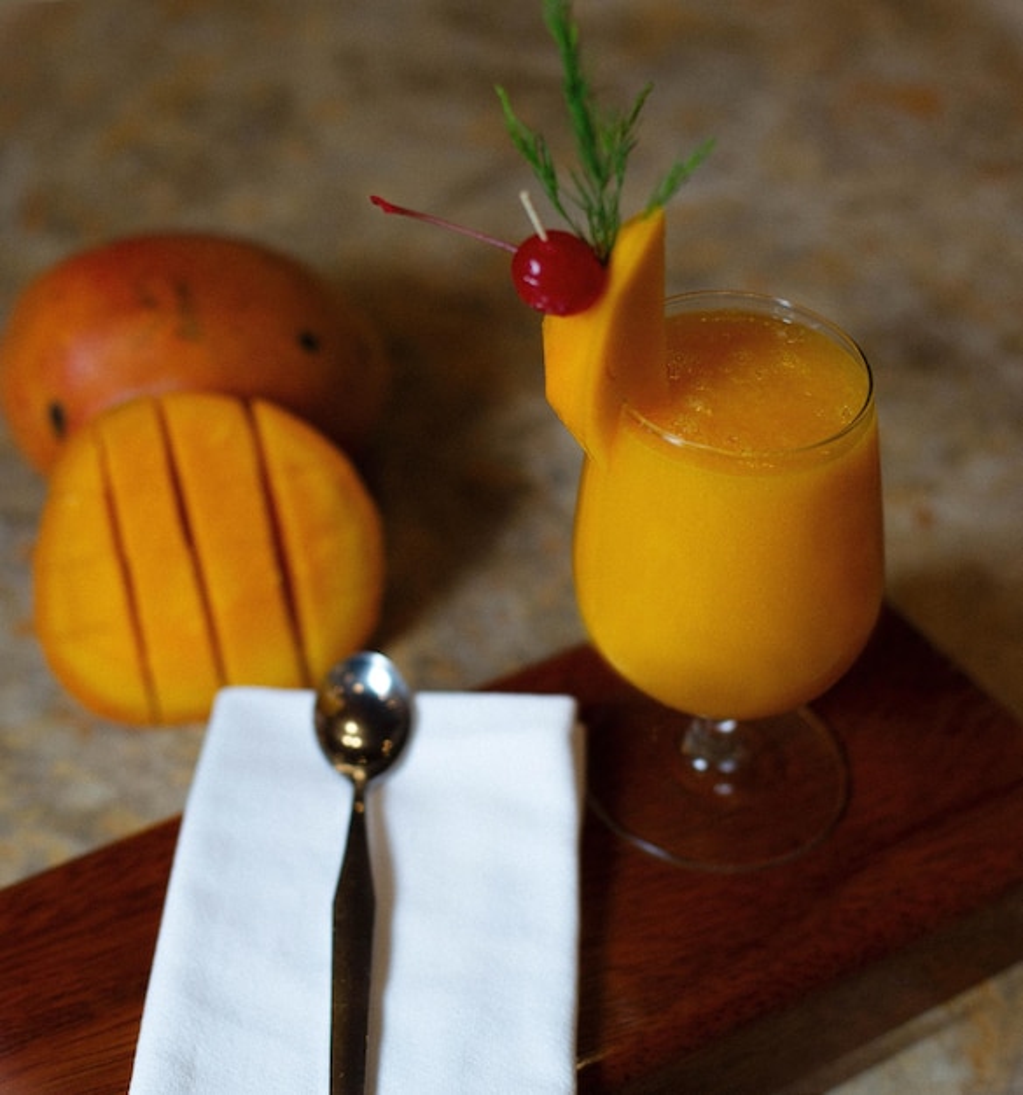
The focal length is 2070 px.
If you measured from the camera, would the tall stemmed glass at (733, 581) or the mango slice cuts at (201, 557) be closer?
the tall stemmed glass
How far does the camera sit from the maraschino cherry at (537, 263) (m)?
around 0.460 m
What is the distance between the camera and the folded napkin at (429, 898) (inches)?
around 21.1 in
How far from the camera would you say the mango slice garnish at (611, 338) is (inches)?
around 18.7 in
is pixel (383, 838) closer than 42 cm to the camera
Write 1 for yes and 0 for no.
0
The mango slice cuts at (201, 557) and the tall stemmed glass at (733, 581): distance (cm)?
around 18.5 cm
